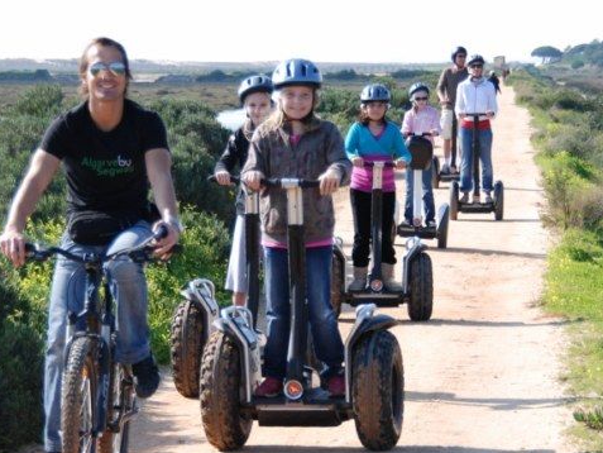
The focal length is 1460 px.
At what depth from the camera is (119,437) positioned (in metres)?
7.62

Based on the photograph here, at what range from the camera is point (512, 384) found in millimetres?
10731

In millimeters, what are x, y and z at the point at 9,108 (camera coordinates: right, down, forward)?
(-6123, -2480, 30565)

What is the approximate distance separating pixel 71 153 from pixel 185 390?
11.2 ft

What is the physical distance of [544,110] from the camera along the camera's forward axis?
6357 centimetres

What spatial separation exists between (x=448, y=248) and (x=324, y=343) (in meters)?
10.3

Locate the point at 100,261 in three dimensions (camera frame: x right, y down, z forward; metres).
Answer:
(-0.93, 0.16, 6.75)

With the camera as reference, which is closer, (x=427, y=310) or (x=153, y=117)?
(x=153, y=117)

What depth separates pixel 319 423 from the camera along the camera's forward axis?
317 inches

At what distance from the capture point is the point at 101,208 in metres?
7.04

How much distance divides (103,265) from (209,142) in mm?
19817

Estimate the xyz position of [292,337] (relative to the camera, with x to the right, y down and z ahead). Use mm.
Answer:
(-49, 616, 8132)

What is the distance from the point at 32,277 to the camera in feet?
42.8

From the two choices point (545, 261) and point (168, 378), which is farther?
point (545, 261)

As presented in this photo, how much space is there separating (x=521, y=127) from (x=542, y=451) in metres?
43.7

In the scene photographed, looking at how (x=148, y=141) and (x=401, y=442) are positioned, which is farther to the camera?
(x=401, y=442)

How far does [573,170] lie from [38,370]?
23.5m

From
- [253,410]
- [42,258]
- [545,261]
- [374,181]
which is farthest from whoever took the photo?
[545,261]

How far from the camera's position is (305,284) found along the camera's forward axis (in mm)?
8077

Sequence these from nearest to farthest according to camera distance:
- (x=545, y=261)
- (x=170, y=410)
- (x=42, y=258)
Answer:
(x=42, y=258) < (x=170, y=410) < (x=545, y=261)

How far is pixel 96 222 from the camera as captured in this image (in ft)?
22.9

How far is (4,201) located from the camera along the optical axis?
16077 millimetres

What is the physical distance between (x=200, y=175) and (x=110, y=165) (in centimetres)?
1198
